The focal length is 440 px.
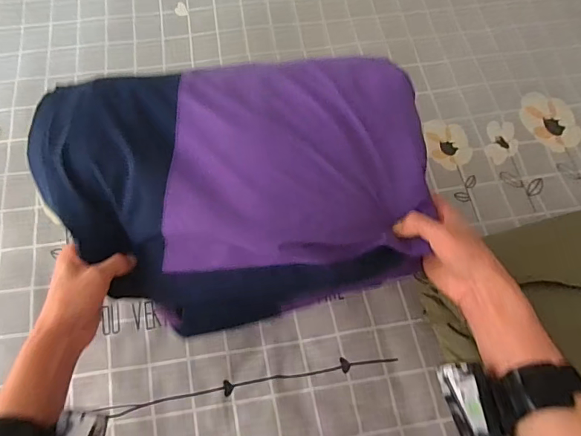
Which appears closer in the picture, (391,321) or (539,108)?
(391,321)

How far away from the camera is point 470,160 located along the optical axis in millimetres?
700

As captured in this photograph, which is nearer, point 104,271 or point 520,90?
point 104,271

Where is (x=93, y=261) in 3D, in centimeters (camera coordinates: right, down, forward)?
(-19.5, 4.3, 41.6)

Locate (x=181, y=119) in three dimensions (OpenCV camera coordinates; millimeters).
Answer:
(-108, -97, 418)

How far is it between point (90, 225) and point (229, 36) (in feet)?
1.532

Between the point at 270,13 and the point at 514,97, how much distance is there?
43.0 centimetres

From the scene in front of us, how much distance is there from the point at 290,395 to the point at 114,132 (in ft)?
1.218

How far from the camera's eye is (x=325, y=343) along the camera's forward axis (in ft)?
1.904

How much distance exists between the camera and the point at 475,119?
0.730m

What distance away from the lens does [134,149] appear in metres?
0.406

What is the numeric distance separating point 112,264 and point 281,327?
0.255 metres

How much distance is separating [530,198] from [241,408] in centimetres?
50.5

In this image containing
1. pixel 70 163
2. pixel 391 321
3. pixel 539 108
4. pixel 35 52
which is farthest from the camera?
pixel 539 108

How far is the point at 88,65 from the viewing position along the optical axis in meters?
0.678

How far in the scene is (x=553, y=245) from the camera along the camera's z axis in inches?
23.78

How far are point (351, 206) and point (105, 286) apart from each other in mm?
247

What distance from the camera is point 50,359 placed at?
0.356 metres

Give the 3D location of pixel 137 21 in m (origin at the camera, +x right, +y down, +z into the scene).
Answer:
(-0.266, -0.343, 0.721)

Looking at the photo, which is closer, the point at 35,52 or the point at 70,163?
the point at 70,163

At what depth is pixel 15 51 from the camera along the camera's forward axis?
26.60 inches

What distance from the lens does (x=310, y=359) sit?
0.573 meters

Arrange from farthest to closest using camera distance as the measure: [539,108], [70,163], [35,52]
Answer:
[539,108]
[35,52]
[70,163]
